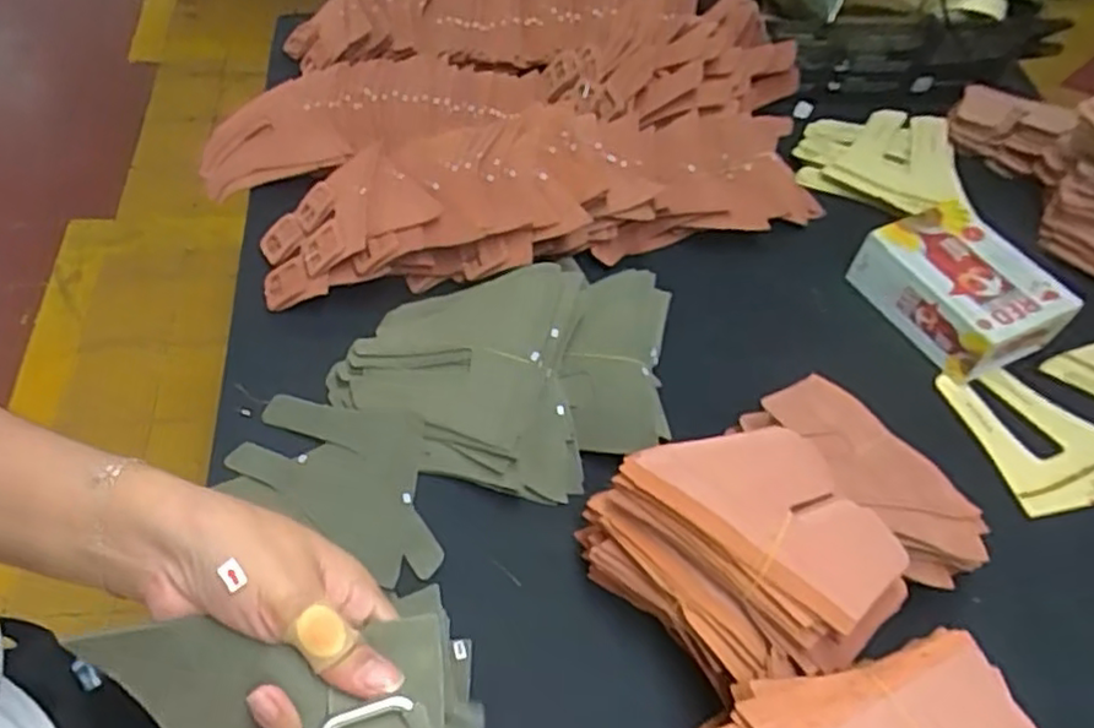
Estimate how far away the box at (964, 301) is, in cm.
76.3
